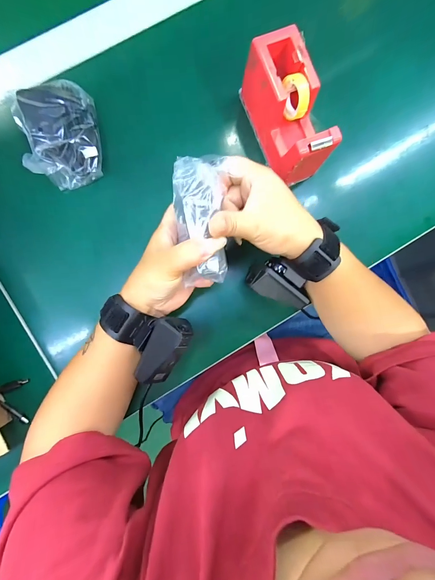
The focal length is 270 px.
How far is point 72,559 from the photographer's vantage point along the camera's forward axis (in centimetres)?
16.4

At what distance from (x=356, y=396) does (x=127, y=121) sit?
0.400 m

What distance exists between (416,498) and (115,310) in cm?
24.8

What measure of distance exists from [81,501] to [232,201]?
27.1 centimetres

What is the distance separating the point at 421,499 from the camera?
6.07 inches

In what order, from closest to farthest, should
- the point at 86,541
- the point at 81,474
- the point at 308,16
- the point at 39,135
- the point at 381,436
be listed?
1. the point at 86,541
2. the point at 381,436
3. the point at 81,474
4. the point at 39,135
5. the point at 308,16

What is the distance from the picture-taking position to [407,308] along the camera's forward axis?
0.290 meters

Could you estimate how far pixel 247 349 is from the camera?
431 mm

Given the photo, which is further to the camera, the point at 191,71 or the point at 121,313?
the point at 191,71

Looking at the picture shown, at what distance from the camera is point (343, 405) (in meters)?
0.231

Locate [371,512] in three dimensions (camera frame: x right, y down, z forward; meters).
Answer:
(0.089, 0.128, 0.157)

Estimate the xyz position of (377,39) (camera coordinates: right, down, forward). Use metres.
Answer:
(0.344, -0.539, 0.583)

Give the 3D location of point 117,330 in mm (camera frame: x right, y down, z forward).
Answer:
(-91, 36, 247)

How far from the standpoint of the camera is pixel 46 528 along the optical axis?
18.8 centimetres

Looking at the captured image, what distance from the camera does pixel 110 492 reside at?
0.211 meters

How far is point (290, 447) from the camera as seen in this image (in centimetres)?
21.4

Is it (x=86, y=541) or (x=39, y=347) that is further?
(x=39, y=347)

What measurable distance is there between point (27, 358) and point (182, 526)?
25.4cm

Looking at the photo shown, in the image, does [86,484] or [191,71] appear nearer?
[86,484]

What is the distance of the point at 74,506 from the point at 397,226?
993 mm

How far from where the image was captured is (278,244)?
23.7 cm

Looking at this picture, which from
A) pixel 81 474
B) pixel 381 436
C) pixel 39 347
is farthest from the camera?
pixel 39 347

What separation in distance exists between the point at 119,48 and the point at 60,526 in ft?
1.509
